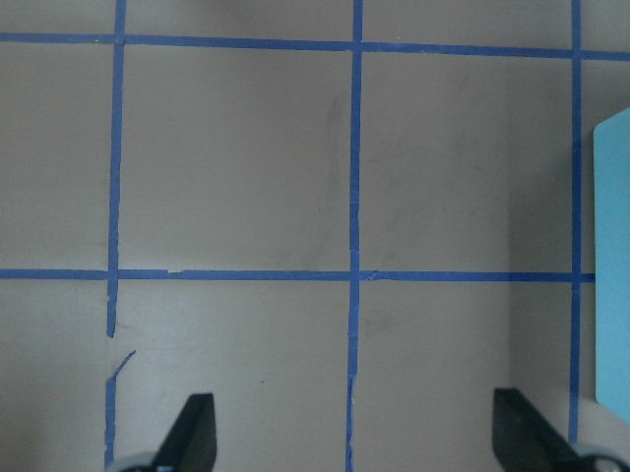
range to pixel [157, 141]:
0.466 meters.
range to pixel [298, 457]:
0.472 meters.
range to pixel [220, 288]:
0.468 meters.
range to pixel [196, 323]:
0.467 meters.
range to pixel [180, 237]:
0.466 meters.
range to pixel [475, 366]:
0.481 meters.
